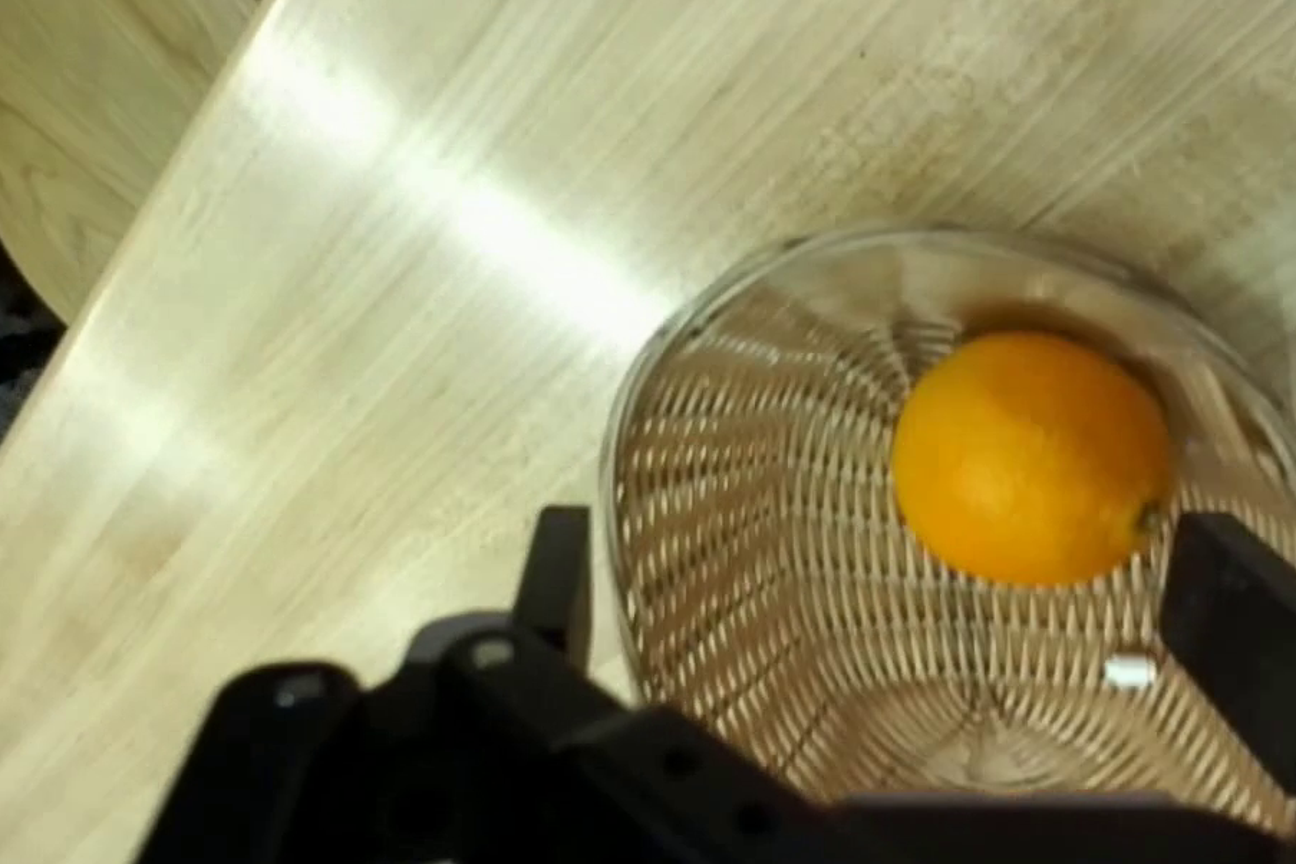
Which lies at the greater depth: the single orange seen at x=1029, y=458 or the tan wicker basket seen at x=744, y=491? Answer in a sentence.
Of the single orange seen at x=1029, y=458 and the tan wicker basket seen at x=744, y=491, the more remote from the camera is the tan wicker basket.
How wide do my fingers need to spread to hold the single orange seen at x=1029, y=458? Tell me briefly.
The single orange seen at x=1029, y=458 measures 0.056m across.
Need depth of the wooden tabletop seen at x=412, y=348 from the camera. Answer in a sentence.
The distance between the lens and the wooden tabletop seen at x=412, y=348 is 0.319m.
